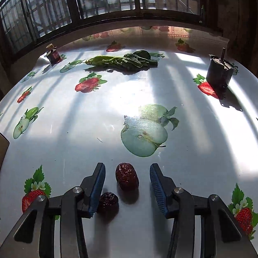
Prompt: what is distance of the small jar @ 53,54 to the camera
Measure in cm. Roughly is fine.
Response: 41 cm

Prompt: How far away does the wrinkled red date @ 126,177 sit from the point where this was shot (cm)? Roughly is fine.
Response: 12 cm

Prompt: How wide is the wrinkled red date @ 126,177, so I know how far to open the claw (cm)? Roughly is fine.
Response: 2 cm

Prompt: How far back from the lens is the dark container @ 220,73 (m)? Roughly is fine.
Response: 0.18 m

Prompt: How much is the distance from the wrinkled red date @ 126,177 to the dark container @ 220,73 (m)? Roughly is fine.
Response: 0.26 m

